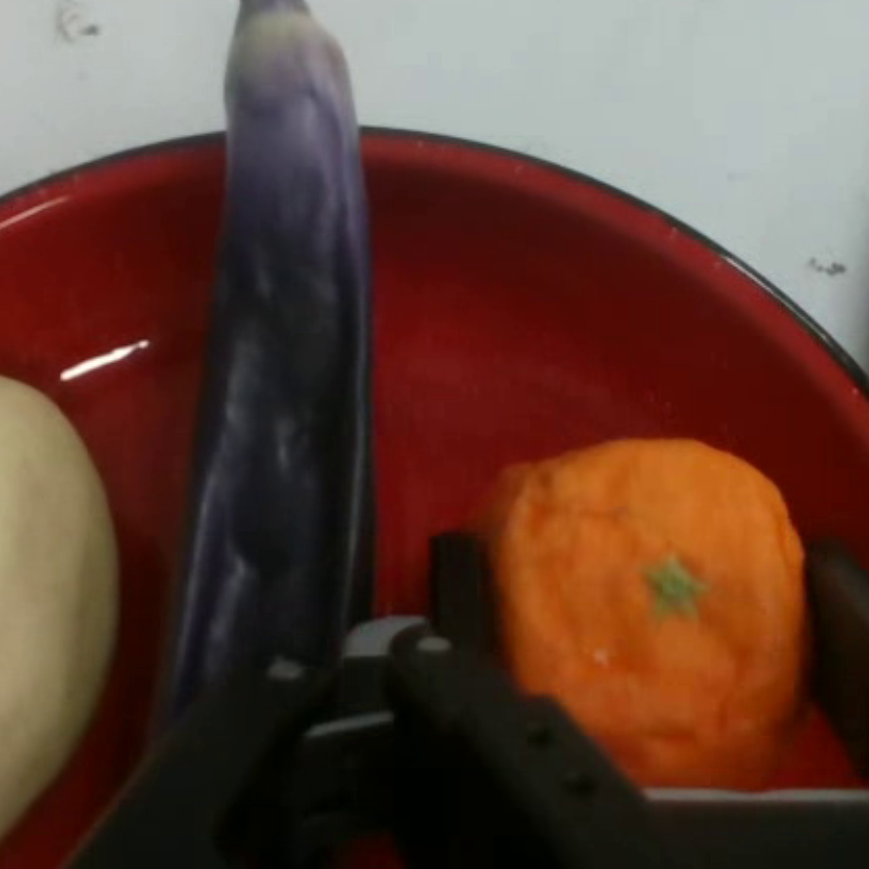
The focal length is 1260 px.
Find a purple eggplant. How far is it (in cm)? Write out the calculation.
Location: (276, 547)
Endpoints: (208, 332), (370, 350)
Size in pixels = sqrt((370 - 208)^2 + (350 - 332)^2) = 163 px
Physical size ≈ 2.8 cm
Distance from the camera = focal length * physical size / size in pixels = 1260 * 2.8 / 163 = 21.6 cm
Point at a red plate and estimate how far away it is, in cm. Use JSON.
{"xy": [555, 317], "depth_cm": 25.3}
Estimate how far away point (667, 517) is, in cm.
16.7
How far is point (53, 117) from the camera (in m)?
0.300
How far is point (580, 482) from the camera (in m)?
0.173
